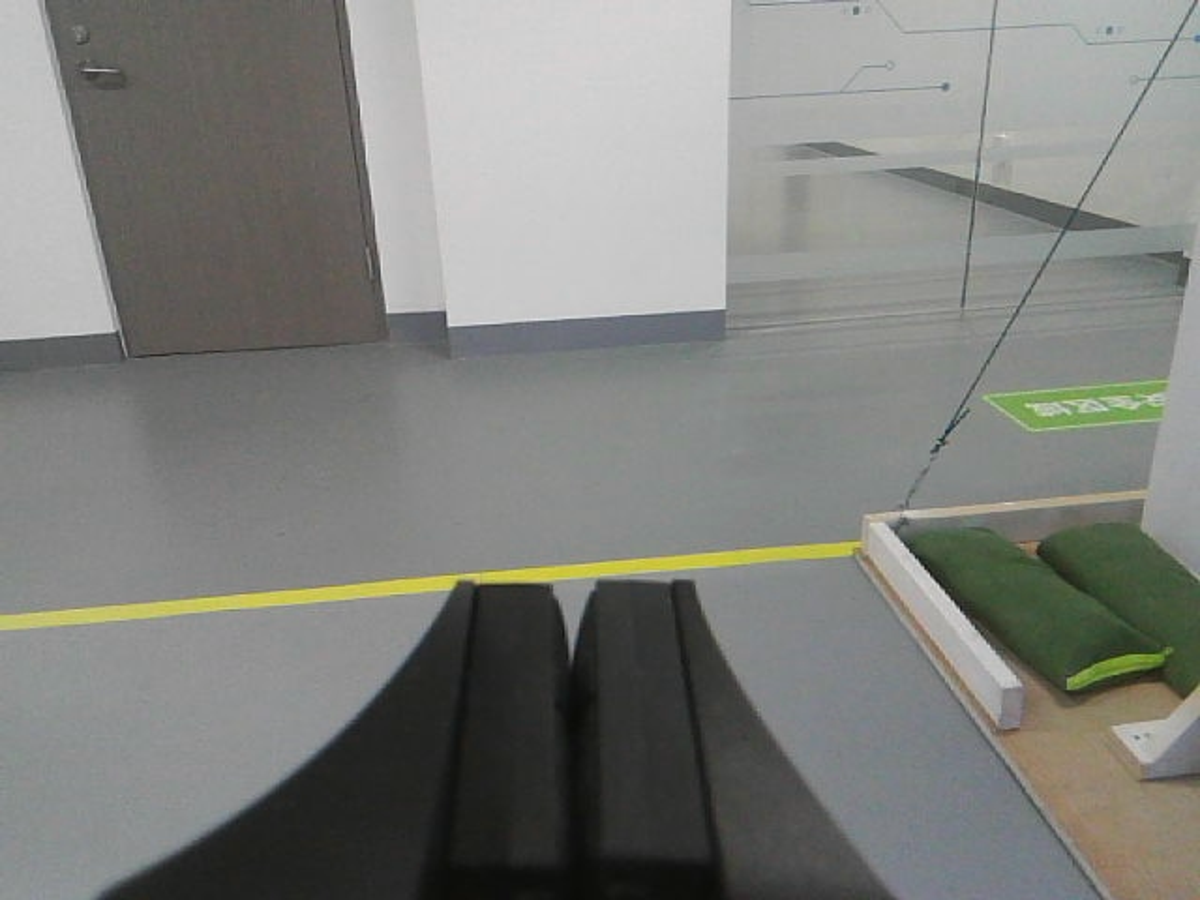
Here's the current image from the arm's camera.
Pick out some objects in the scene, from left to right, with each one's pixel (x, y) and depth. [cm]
1. brown door: [220, 145], 306.4 cm
2. green sandbag: [1062, 632], 143.4 cm
3. green sandbag: [1120, 565], 160.4 cm

